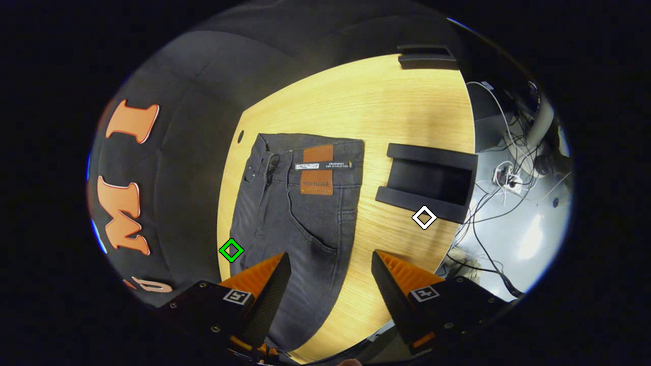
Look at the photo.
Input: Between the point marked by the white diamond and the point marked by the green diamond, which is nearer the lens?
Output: The point marked by the white diamond.
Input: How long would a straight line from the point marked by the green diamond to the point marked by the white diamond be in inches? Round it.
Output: 20 inches.
